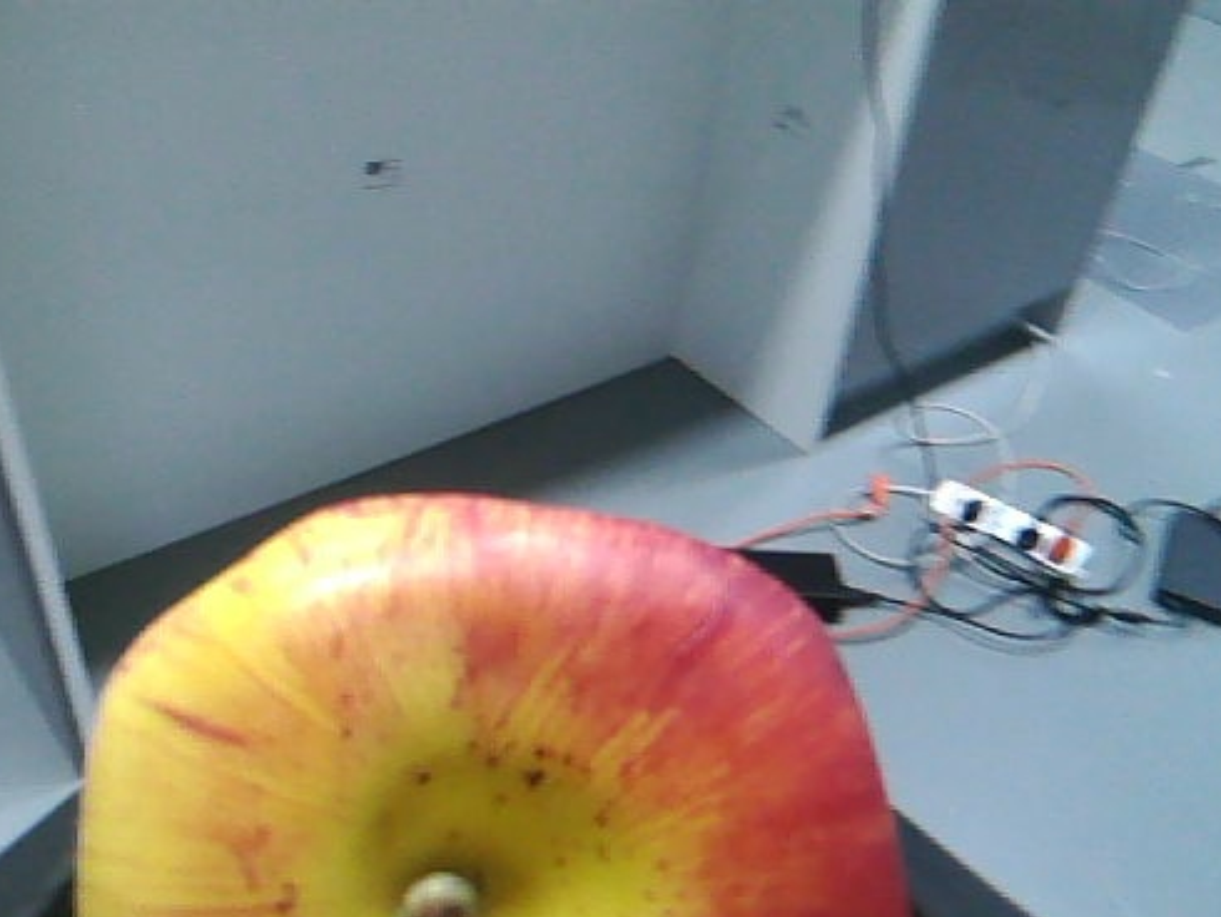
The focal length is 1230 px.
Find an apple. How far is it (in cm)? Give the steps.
Pixel: (487, 878)
Edge pixels: (80, 844), (895, 844)
Apparent span = 895 - 80 = 815 px
Actual span ≈ 6.1 cm
Distance = focal length × actual span / apparent span = 1230 × 6.1 / 815 = 9.2 cm
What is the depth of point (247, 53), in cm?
131.3
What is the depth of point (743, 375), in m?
1.95
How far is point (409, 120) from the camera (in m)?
1.48
